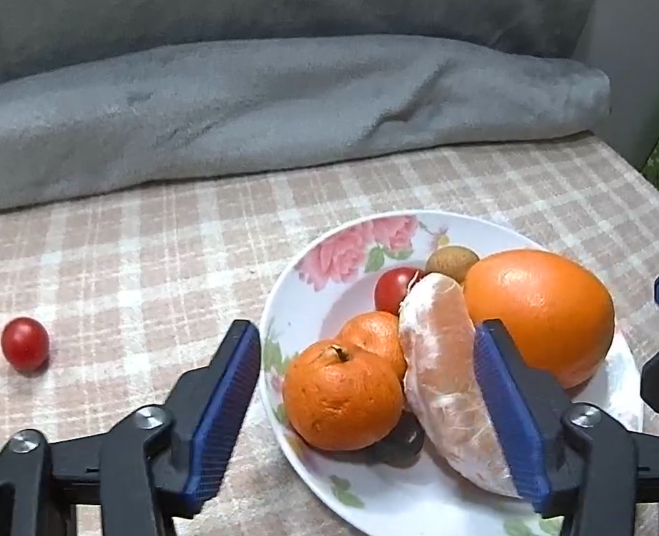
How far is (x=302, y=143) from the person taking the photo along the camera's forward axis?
11.63 inches

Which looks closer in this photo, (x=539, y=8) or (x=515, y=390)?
(x=515, y=390)

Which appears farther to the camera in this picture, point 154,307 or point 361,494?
point 154,307

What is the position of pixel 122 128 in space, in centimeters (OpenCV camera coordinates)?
(-12.5, -7.9, 24.0)

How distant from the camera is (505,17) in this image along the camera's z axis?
33.2cm

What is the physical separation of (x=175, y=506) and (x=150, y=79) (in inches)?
9.70

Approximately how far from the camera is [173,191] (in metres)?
0.274

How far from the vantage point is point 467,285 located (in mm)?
188

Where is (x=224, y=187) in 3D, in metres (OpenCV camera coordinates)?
(-0.068, -0.050, 0.282)

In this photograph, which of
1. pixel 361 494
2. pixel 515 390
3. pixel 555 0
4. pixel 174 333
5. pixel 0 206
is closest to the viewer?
pixel 515 390

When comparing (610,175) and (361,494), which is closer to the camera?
(361,494)

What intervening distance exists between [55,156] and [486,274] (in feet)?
0.809

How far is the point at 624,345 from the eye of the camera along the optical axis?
19.0cm

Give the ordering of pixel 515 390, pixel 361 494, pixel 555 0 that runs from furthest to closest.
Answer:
pixel 555 0 → pixel 361 494 → pixel 515 390

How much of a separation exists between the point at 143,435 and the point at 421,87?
0.308 meters

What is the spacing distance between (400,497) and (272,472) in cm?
5.3

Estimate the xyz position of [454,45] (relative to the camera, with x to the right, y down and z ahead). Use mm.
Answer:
(99, -177, 321)

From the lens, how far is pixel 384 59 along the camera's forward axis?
0.301 meters

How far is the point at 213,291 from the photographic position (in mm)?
229

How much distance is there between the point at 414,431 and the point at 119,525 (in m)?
0.123

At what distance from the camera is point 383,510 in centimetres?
13.9

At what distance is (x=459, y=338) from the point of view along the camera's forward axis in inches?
6.45
